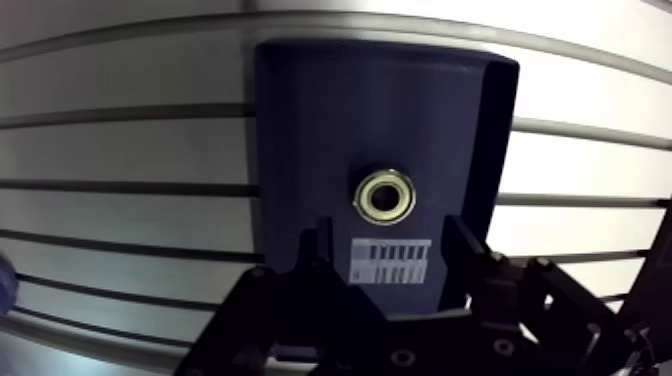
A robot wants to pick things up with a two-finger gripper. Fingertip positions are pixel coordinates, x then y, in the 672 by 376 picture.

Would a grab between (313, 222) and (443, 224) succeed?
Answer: No

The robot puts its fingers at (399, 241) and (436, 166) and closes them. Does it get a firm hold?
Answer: No

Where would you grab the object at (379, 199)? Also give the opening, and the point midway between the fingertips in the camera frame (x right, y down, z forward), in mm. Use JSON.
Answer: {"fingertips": [[336, 206], [429, 179]], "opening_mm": 56, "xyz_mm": [35, 1, 217]}

